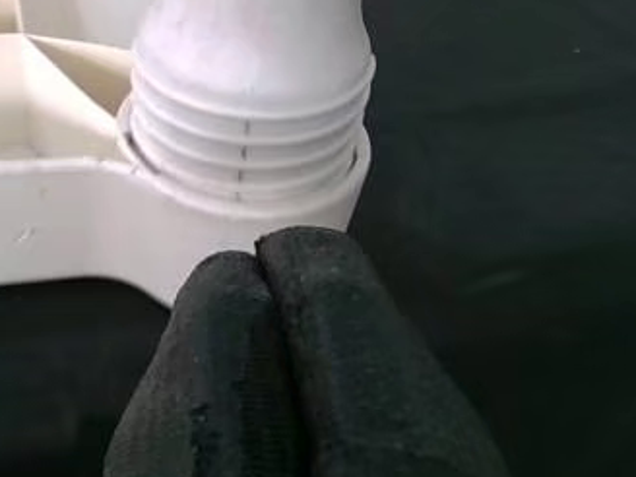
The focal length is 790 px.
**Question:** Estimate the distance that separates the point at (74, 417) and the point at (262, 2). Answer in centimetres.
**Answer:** About 9.6 cm

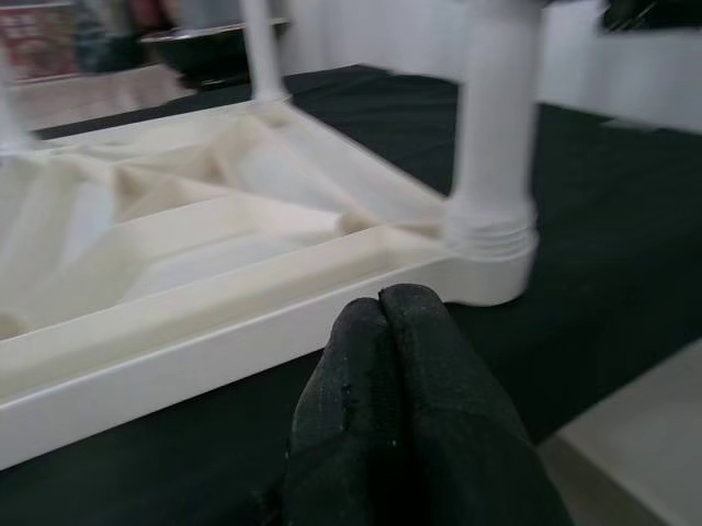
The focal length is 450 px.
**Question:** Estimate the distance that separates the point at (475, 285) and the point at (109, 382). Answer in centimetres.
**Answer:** About 20.4 cm

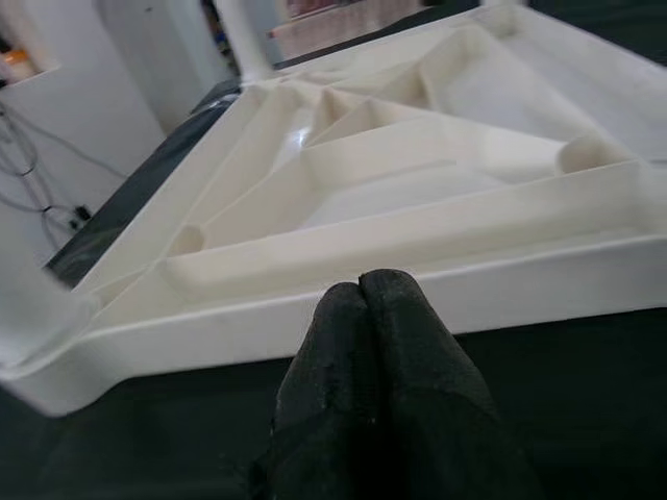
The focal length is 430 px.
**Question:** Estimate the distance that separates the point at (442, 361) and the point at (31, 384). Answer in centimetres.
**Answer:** About 21.8 cm

